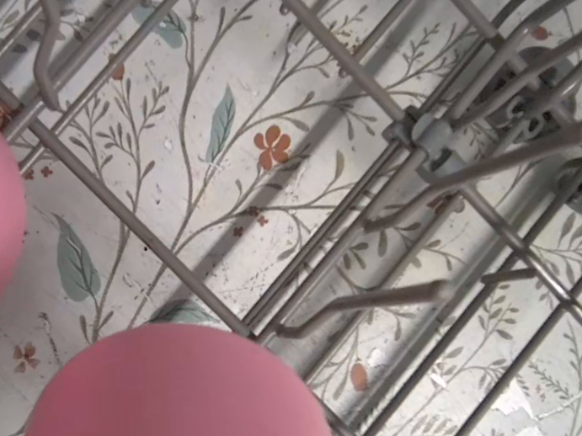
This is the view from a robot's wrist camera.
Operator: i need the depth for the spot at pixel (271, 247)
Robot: ~9.2 inches
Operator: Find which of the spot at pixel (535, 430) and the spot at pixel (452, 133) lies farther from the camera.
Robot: the spot at pixel (535, 430)
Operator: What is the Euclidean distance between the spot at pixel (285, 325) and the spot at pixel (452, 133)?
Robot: ~3.3 inches
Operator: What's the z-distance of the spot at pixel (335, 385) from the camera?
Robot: ~9.2 inches
